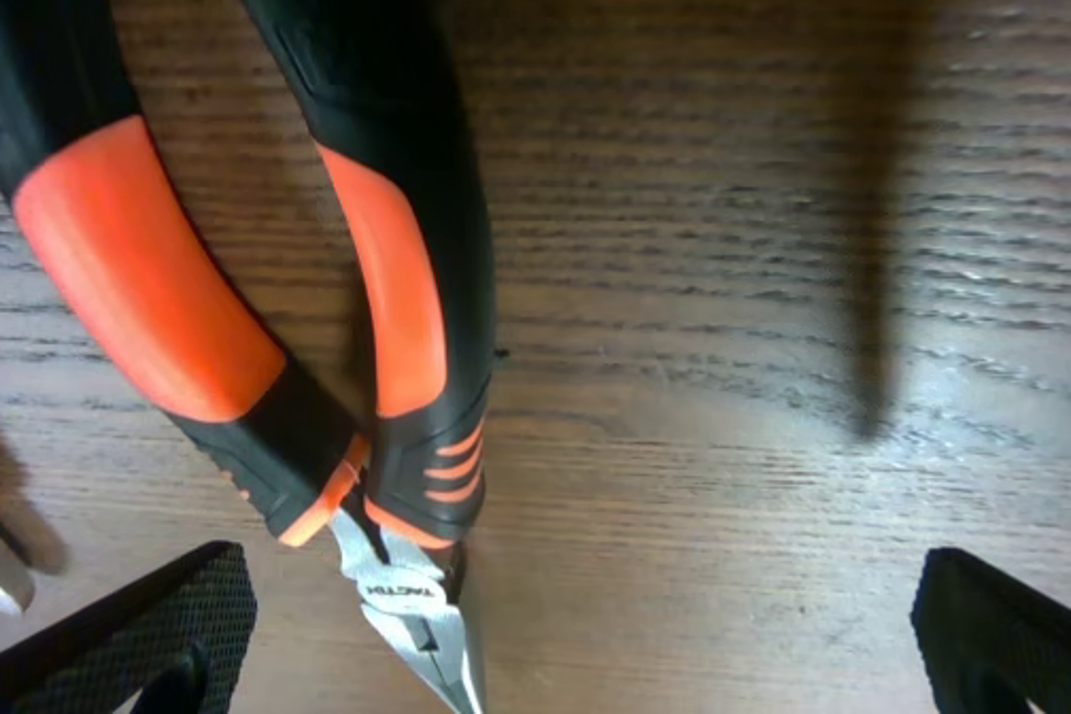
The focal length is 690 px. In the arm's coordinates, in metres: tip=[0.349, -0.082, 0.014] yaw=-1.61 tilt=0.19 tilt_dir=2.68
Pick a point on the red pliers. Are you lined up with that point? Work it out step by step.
Red pliers: pixel (15, 11)
Where the gripper would land: (593, 459)
Offset right in the picture ≈ -0.057 m
Offset up in the picture ≈ 0.070 m
Picture right, in the arm's axes = (cos(yaw), sin(yaw)) = (cos(-1.61), sin(-1.61)) = (-0.039, -0.999)
Picture up, in the arm's axes = (-sin(yaw), cos(yaw)) = (0.999, -0.039)
Move = offset right × picture right + offset up × picture up = -0.057 × (-0.039, -0.999) + 0.070 × (0.999, -0.039) = (0.072, 0.054) m
Goal = tip + move = (0.349, -0.082) + (0.072, 0.054) = (0.421, -0.028) m
Length of the move = √(0.072² + 0.054²) = 0.090 m
Lined up (within 0.02 m)? 0.090 ≥ 0.02, so no
